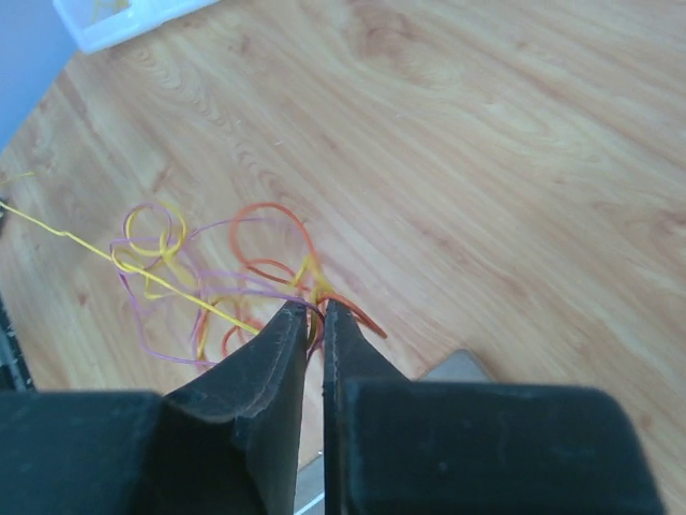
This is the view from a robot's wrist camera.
pixel column 429, row 264 vs pixel column 175, row 42, which is further away
=> Pixel column 175, row 42
pixel column 561, row 167 vs pixel column 157, row 303, which is further away
=> Pixel column 157, row 303
pixel column 444, row 326 vs pixel column 354, row 162, which is further away
=> Pixel column 354, row 162
Compute the norm of the vector from pixel column 561, row 167 to pixel column 444, row 326.
=> 147 millimeters
Camera distance of pixel column 354, row 248?
=> 400 millimeters
Quick check: how far is pixel column 354, row 248 from pixel column 157, row 303?
=> 231 millimeters
